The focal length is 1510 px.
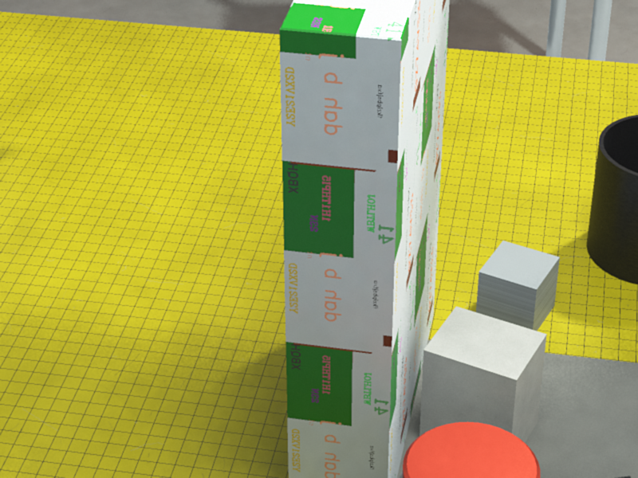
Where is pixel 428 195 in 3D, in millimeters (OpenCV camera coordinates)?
(65, -26, 890)

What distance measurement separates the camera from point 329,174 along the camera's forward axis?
73.1 cm

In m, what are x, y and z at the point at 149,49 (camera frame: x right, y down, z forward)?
(-0.151, -0.168, 1.340)

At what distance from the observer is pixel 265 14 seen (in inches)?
119.54

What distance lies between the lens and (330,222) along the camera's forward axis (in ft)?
2.450

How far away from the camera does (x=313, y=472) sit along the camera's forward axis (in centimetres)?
84.6

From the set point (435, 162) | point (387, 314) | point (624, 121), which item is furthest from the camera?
point (624, 121)

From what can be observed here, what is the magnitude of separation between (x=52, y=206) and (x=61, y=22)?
0.307 m

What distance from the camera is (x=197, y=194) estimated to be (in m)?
1.146

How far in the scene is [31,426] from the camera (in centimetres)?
93.2

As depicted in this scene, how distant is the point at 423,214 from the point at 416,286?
0.042 metres

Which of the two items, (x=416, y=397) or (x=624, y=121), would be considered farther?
(x=624, y=121)

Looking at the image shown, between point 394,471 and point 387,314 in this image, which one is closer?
point 387,314

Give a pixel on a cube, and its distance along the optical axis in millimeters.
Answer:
(517,285), 984 millimeters

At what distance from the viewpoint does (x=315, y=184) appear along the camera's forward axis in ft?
2.414

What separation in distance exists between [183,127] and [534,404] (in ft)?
1.455

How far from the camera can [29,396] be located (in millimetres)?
955

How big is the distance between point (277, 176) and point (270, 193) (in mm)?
25
